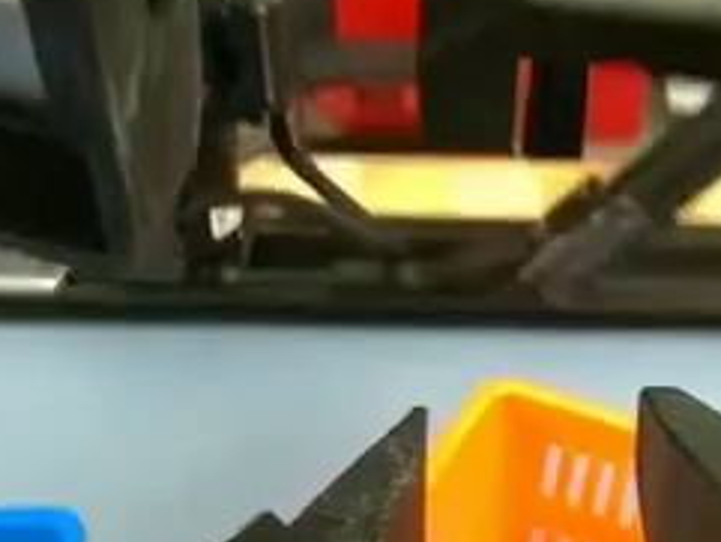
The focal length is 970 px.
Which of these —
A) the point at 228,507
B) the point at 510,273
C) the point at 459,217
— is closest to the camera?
the point at 228,507

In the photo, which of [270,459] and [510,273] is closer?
[270,459]

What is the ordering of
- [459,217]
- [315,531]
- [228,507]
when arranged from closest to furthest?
[315,531] < [228,507] < [459,217]

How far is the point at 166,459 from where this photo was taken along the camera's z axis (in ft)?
0.978

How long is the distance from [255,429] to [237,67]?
120 mm

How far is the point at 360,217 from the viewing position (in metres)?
0.385

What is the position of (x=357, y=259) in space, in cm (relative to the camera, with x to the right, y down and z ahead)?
(-0.1, -0.5, 38.0)

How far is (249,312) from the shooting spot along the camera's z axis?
36.2 centimetres

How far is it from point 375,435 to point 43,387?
0.369ft

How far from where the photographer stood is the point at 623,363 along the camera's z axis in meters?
0.339

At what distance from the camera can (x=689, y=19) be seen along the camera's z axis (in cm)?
61.6

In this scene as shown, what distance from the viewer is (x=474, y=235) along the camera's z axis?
1.276 ft

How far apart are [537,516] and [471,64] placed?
0.483 metres

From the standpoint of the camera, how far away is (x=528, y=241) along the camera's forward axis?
356 mm

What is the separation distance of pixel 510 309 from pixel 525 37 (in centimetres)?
35.6

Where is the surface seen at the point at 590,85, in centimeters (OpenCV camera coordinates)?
(16.6, -13.3, 68.4)

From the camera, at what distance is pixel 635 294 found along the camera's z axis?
0.367 meters

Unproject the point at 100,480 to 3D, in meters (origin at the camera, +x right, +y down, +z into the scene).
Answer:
(-0.076, 0.062, 0.291)

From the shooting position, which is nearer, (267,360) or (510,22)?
(267,360)

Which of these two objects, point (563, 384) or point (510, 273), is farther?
point (510, 273)

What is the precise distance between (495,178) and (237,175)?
0.531 feet

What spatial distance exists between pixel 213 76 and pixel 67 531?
17.1 cm

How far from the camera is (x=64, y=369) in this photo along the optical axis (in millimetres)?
336
